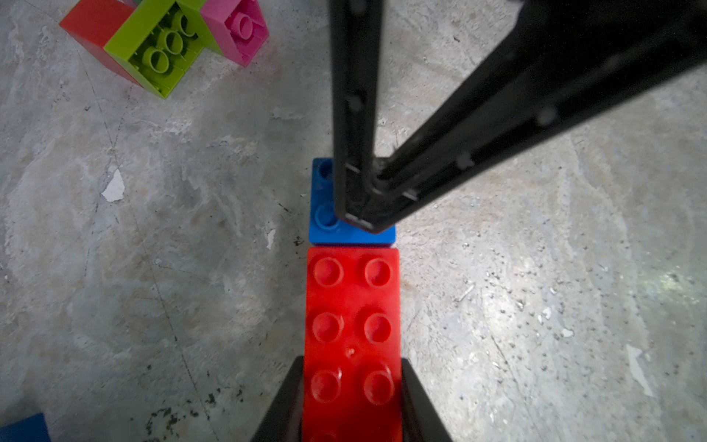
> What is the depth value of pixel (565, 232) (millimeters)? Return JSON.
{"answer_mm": 141}
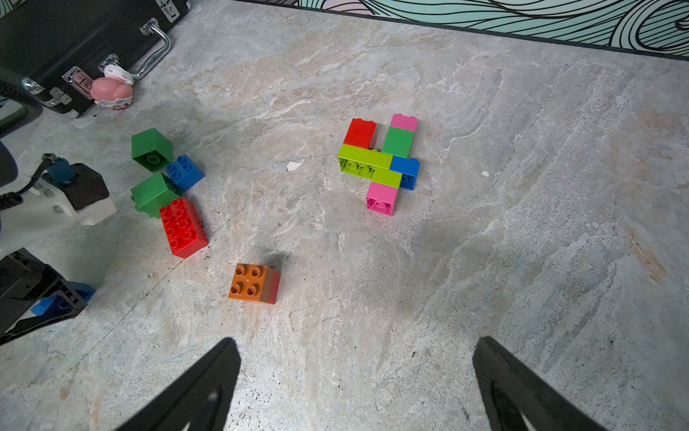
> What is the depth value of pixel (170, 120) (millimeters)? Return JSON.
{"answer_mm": 376}
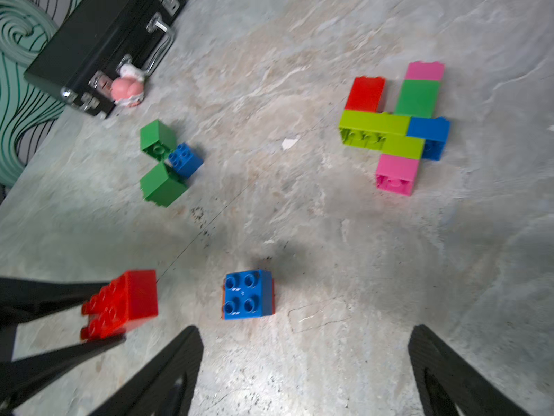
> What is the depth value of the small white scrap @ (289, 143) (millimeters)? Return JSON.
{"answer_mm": 287}
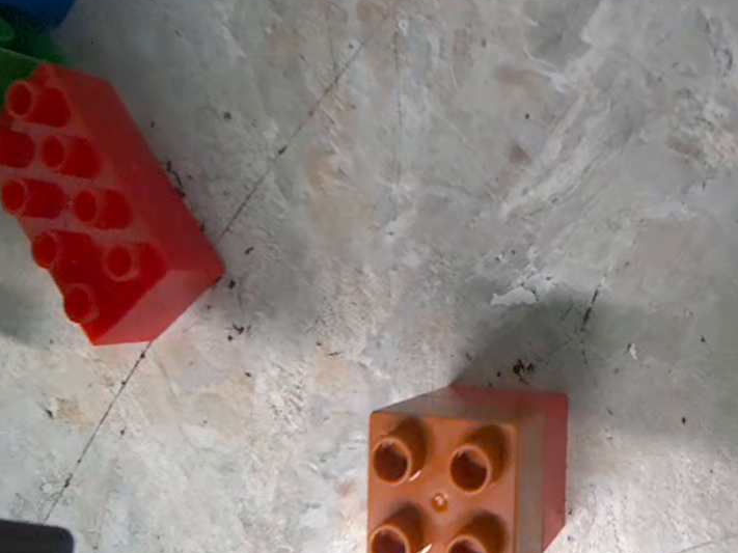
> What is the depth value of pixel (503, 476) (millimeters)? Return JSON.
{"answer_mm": 131}
